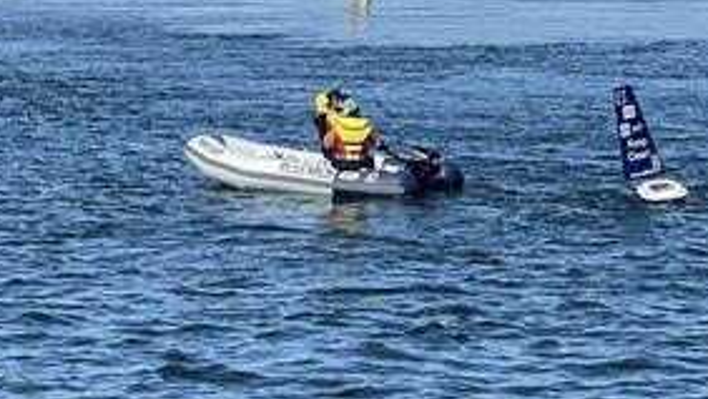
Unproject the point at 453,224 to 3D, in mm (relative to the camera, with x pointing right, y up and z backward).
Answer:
(1889, -478, -46683)

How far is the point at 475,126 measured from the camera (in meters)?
65.4

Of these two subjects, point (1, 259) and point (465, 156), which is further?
point (465, 156)

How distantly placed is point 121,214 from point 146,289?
9.32 metres

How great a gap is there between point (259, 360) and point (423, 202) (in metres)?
16.6

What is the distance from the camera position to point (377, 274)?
40898 millimetres

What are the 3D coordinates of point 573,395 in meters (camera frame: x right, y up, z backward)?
(2.78, -2.47, -30.95)

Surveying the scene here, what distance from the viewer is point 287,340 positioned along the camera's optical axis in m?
34.7

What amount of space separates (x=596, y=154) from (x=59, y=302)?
23.7m

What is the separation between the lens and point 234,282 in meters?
39.8

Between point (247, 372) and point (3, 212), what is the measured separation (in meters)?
17.2

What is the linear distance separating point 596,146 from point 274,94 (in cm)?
1773

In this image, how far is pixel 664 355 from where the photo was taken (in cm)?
3358

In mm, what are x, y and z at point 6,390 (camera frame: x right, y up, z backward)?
(-4419, -2425, -31130)

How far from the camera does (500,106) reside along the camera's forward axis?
234ft

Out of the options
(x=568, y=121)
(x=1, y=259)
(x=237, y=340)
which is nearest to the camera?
(x=237, y=340)

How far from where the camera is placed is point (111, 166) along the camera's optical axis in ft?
186

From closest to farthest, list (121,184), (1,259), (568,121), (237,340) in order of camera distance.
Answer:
(237,340), (1,259), (121,184), (568,121)

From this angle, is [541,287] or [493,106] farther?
[493,106]

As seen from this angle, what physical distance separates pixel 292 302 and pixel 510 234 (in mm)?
8265

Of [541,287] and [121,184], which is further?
[121,184]

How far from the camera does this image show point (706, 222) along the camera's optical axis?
47272mm

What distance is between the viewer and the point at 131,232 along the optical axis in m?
45.7
